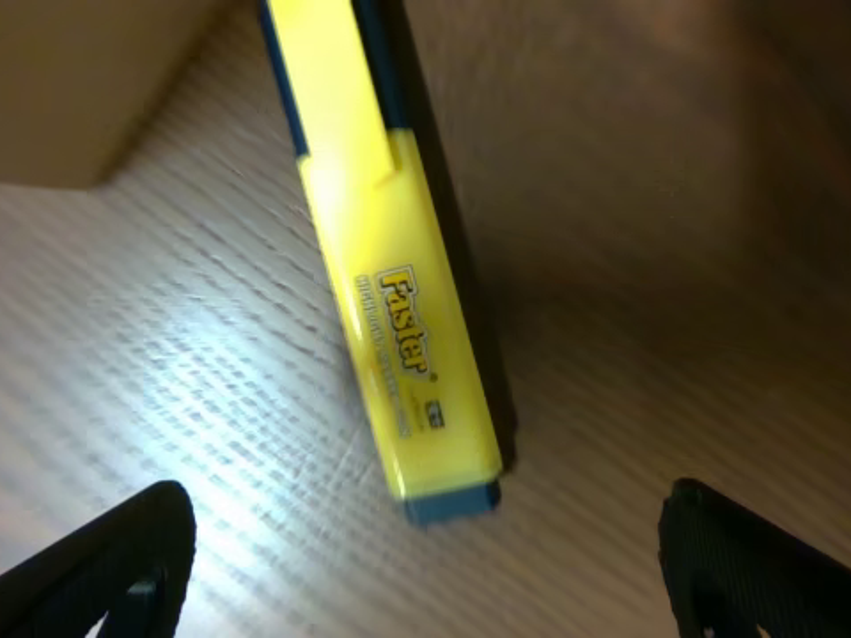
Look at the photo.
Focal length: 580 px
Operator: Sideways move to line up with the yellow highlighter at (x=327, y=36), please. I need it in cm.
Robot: 1.9 cm left
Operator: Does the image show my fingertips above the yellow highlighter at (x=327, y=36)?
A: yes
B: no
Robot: B: no
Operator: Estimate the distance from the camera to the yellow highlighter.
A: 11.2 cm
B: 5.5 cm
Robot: A: 11.2 cm
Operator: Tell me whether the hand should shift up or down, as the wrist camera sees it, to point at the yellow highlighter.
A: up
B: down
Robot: A: up
